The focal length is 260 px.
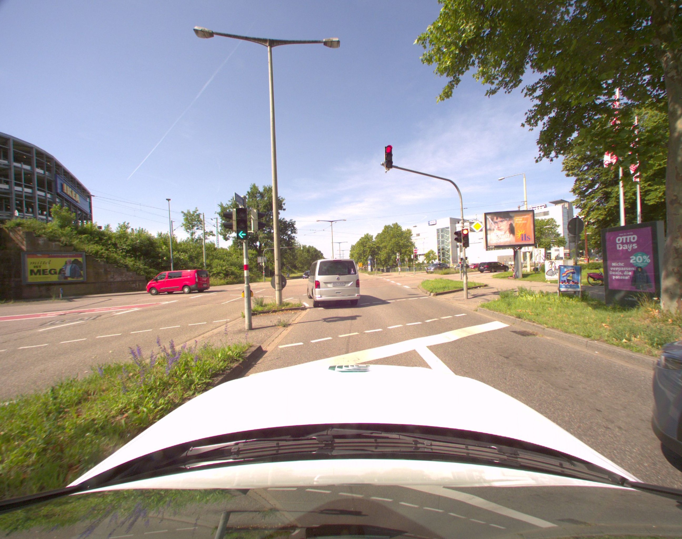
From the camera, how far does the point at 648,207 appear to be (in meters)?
33.6

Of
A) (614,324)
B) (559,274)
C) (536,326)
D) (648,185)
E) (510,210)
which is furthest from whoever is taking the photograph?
(648,185)

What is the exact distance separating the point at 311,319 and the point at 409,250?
246 ft

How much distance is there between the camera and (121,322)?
9334 millimetres

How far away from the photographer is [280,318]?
740 cm

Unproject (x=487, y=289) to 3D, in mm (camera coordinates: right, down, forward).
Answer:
(7812, 1176, 14014)

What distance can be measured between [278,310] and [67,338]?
227 inches

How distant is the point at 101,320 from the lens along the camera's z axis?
10.0 m

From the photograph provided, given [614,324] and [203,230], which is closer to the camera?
[614,324]

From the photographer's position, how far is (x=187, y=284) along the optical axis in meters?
20.8

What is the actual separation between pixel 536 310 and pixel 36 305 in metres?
27.8

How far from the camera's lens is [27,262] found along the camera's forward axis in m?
22.6

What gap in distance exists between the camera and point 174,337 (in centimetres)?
651

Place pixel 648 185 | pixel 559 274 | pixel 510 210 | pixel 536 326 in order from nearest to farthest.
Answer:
1. pixel 536 326
2. pixel 559 274
3. pixel 510 210
4. pixel 648 185

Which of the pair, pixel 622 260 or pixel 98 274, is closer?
pixel 622 260

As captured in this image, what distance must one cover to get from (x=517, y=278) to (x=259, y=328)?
20186 millimetres

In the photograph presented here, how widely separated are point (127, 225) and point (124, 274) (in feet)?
31.8

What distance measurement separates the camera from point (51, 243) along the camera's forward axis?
2370cm

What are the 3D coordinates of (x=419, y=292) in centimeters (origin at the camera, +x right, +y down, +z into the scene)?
(446, 143, 1545)

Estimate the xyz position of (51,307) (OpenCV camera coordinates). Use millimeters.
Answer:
(-18197, 2381, 15809)

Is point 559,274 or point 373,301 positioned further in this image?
point 373,301

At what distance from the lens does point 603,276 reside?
7.94 m

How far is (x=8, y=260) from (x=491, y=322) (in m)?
36.8
